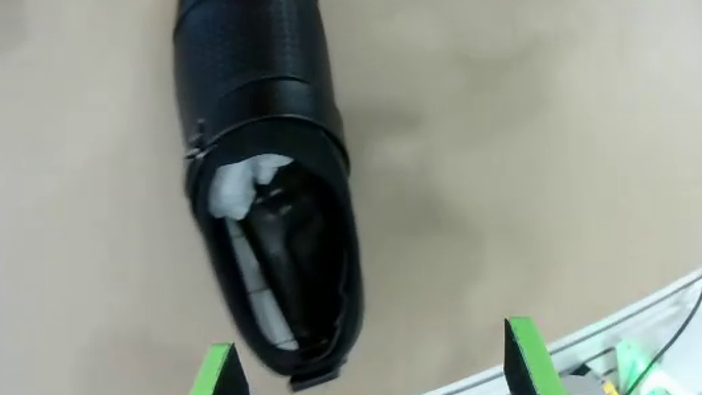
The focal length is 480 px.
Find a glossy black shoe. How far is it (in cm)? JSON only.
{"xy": [252, 68], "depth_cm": 21.4}
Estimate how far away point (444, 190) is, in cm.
30.4
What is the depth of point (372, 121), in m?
0.293
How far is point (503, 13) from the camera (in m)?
0.297
